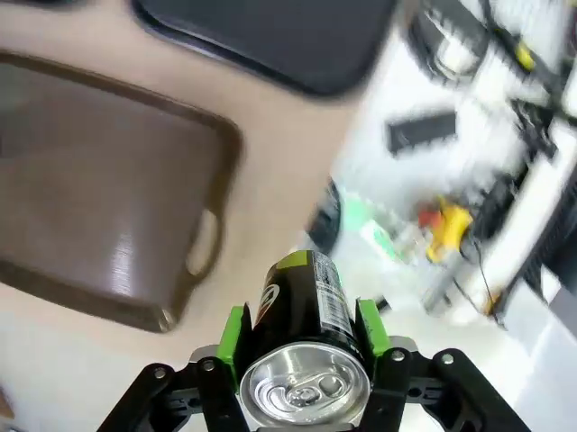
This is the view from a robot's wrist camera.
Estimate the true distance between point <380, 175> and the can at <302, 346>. About 19.9 inches apart.
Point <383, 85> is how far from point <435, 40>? About 4.9 inches, straight-line.
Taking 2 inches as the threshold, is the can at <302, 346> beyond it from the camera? yes
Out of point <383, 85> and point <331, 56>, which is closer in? Point <331, 56> is the nearer one.
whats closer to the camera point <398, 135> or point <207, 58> Point <207, 58> is closer to the camera.
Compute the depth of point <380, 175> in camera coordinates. It's roughly 22.2 inches from the lens.
